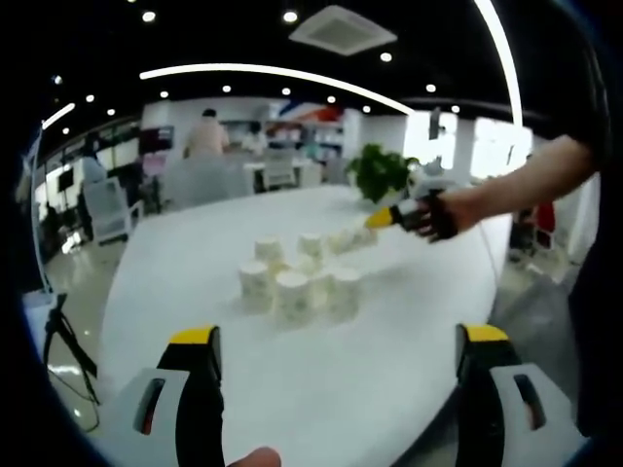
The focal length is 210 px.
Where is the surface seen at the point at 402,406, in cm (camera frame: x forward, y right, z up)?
(19.2, 8.9, -21.4)

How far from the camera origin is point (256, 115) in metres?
4.34

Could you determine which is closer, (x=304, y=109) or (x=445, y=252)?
(x=445, y=252)

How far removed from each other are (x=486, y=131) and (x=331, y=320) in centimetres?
579.7

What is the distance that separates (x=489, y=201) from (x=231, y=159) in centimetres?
117.5

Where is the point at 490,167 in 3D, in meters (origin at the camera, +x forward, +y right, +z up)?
(3.843, 3.879, 1.784)

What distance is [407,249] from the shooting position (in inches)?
23.86

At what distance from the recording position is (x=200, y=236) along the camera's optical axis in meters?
0.60

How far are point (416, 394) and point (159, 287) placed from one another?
543 millimetres

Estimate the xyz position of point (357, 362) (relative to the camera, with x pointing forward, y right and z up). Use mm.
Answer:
(263, 35, -178)

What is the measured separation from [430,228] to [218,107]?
548.7cm

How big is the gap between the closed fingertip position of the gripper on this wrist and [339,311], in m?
0.23

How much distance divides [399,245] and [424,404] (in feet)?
1.61

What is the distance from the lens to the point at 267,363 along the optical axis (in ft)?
0.81

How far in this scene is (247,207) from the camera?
0.91m

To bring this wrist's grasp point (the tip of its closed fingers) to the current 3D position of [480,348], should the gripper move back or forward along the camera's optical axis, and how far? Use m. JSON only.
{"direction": "back", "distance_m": 0.055}

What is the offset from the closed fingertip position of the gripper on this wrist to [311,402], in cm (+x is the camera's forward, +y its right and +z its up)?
(7.6, -2.4, -15.3)

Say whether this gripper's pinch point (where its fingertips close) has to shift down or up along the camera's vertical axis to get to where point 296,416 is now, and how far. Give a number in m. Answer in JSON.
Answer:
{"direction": "down", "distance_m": 0.162}

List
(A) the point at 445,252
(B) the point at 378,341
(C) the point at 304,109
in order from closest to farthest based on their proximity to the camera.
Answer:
(B) the point at 378,341
(A) the point at 445,252
(C) the point at 304,109

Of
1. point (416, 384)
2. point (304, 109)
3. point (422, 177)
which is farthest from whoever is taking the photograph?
point (304, 109)

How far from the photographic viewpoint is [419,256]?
0.57 meters

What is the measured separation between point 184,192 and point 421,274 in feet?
3.70

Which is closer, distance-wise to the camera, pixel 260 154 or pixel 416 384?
pixel 416 384

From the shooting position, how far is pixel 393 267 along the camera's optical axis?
51.3 centimetres

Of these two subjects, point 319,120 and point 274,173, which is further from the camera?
point 319,120

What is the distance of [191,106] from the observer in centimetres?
327.9

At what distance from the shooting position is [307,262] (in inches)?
16.69
